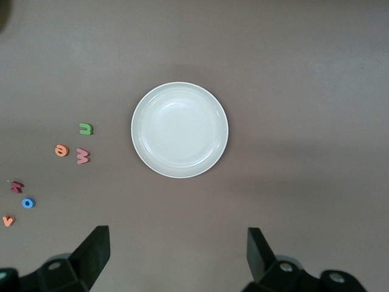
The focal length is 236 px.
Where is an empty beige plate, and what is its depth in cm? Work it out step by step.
Pixel: (179, 129)
Opposite edges: (130, 130), (228, 130)
Size in pixels = 228 − 130 = 98 px
Real size ≈ 20.0 cm
Distance = focal length × real size / size in pixels = 236 × 20.0 / 98 = 48.2 cm
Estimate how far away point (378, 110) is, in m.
0.48
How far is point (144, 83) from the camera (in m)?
0.48
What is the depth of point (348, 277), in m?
0.09
